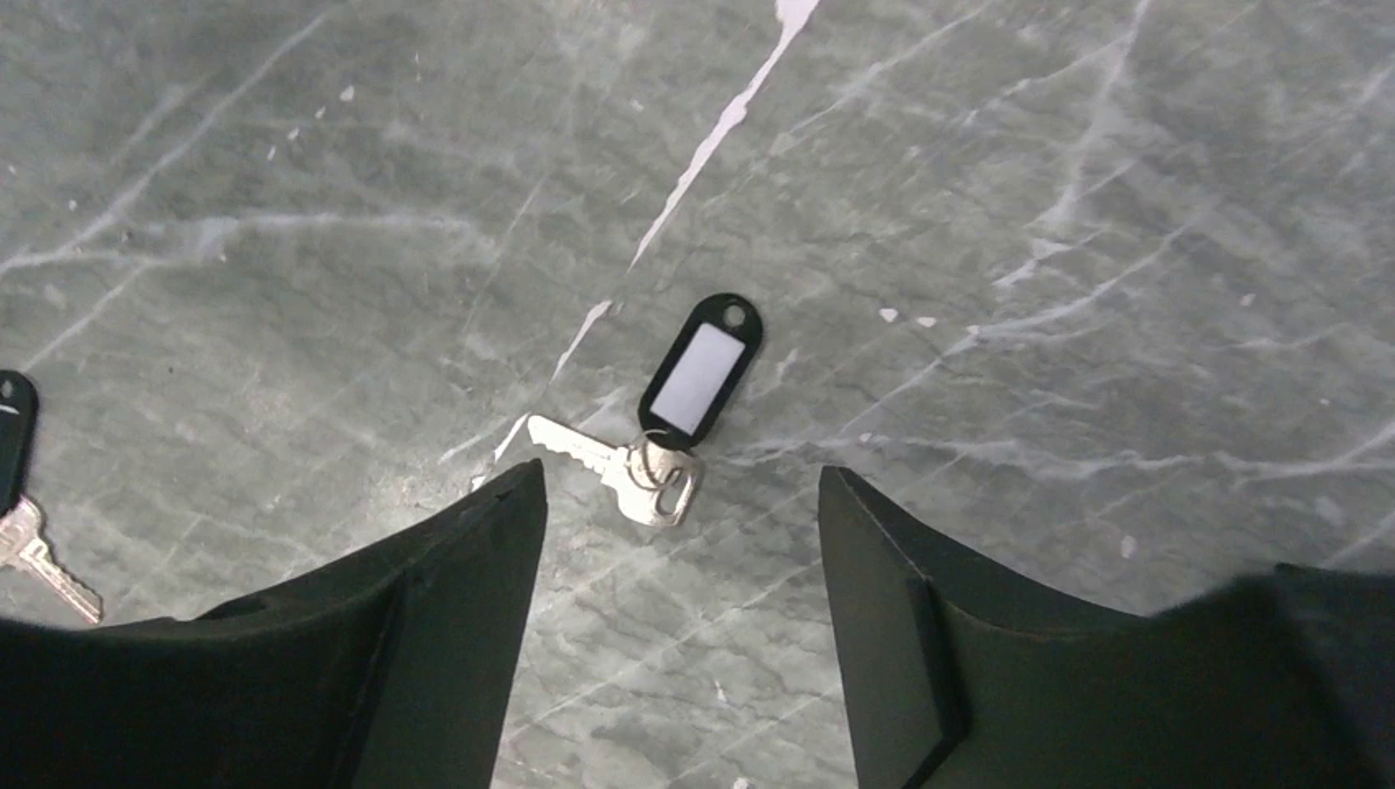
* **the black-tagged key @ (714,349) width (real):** 21 mm
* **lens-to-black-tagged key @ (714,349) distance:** 204 mm
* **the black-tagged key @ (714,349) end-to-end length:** 48 mm
